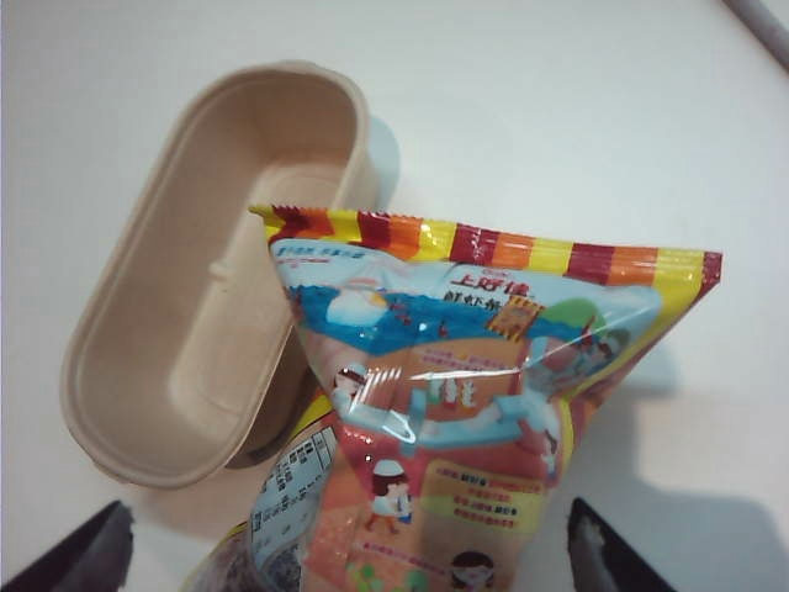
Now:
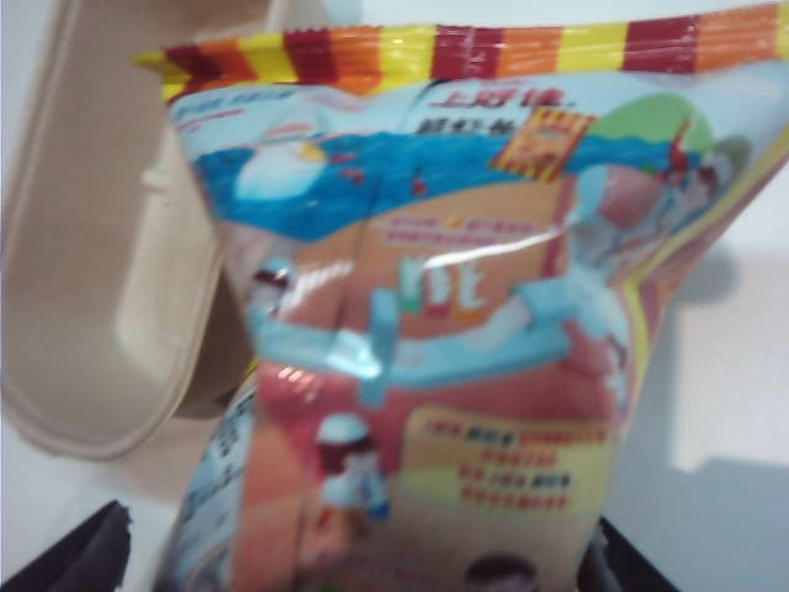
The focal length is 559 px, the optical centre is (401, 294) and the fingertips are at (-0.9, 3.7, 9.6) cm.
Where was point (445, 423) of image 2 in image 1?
[449, 470]
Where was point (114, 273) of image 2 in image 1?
[173, 340]
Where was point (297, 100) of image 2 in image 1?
[367, 261]
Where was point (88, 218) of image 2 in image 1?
[164, 295]
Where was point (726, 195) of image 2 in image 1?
[619, 357]
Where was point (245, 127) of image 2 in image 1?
[332, 273]
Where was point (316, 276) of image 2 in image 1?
[379, 377]
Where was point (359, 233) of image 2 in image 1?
[406, 355]
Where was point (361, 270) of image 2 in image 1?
[406, 377]
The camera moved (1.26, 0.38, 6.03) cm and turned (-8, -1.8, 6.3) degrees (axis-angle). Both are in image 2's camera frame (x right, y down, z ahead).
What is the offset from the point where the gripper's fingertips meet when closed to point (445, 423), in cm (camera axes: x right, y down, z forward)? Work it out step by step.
Match in image 1: (449, 470)
Lens distortion: small
Corrected for the turn = (449, 470) rotated by (8, 1.8, -6.3) degrees = (479, 381)
Disparity in y = 381 - 423 = -42 px
Pixels from centre = 381 - 294 = 87 px
Depth = (focal length * move down - pixels from centre * move ahead) / disparity = (559 * 0.38 - 87 * 6.03) / (-42) = (212.42 - 524.61) / (-42) = -312.19 / (-42) = 7.4 cm
Right of the camera = (x - centre x) * depth / focal length = (445 - 401) * 7.4 / 559 = 0.6 cm
Down from the camera = (y - centre y) * depth / focal length = (423 - 294) * 7.4 / 559 = 1.7 cm
From the fingertips = (right, down, depth) - fingertips = (0.6, 1.7, 7.4) - (-0.9, 3.7, 9.6) = (1.5, -2.0, -2.2) cm
If I closed now, would that point be between the fingertips? no
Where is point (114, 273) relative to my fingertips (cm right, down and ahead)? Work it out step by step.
Match in image 1: (173, 340)
Lens distortion: small
Corrected for the turn = (173, 340) rotated by (8, 1.8, -6.3) degrees = (196, 285)
Disparity in x = 196 - 114 = 82 px
Pixels from centre = 196 - 401 = -205 px
Depth = (focal length * move right - pixels from centre * move ahead) / disparity = (559 * 1.26 - (-205) * 6.03) / 82 = (704.34 - (-1236.15)) / 82 = 1940.49 / 82 = 23.7 cm
Right of the camera = (x - centre x) * depth / focal length = (114 - 401) * 23.7 / 559 = -12.2 cm
Down from the camera = (y - centre y) * depth / focal length = (273 - 294) * 23.7 / 559 = -0.9 cm
From the fingertips = (right, down, depth) - fingertips = (-12.2, -0.9, 23.7) - (-0.9, 3.7, 9.6) = (-11.3, -4.6, 14.1) cm
If I closed now, would that point be between the fingertips? no
